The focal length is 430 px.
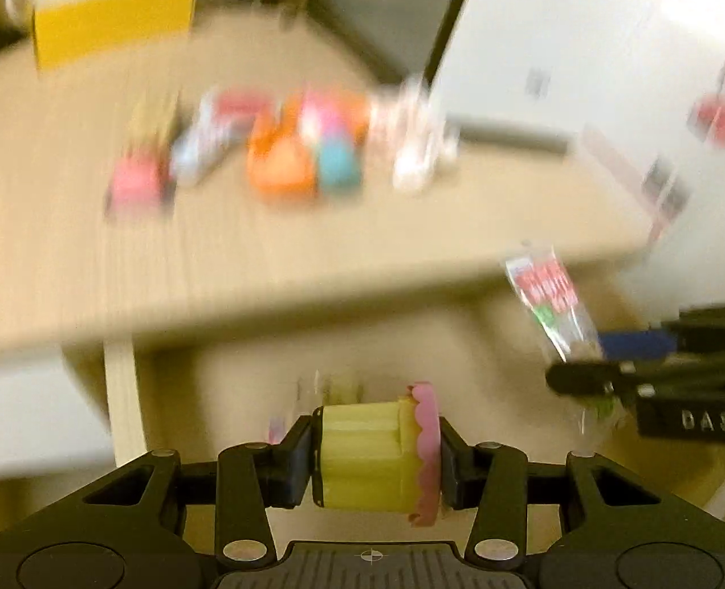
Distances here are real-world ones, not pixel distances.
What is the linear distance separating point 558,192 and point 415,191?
0.152 meters

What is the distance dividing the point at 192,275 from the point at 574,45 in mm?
330

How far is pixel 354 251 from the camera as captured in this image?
231 mm

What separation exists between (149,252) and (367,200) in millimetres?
131

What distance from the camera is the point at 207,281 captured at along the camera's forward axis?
0.649 ft

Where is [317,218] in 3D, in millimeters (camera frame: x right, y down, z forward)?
(-26, -43, 240)

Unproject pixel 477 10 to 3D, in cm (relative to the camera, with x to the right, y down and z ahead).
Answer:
(7.7, -19.7, 23.9)

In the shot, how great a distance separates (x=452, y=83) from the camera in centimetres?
28.7

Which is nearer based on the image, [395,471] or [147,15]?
[395,471]

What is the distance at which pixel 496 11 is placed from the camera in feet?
0.784

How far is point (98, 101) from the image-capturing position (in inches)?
11.04

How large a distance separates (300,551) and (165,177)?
235 millimetres

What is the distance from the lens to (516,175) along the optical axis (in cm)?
33.6

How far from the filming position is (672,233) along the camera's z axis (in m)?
0.336

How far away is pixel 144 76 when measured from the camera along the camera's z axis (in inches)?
12.60

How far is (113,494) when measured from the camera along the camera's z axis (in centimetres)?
7.1

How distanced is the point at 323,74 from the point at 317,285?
270 millimetres

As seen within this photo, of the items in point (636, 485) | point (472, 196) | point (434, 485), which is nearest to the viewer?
point (636, 485)

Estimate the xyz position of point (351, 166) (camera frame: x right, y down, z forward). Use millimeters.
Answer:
(-6, -78, 252)

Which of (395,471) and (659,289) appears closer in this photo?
(395,471)

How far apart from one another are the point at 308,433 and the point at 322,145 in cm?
18.5

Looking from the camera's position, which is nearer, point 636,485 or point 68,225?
point 636,485

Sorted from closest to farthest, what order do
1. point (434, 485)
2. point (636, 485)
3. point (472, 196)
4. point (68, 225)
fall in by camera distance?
point (636, 485) → point (434, 485) → point (68, 225) → point (472, 196)
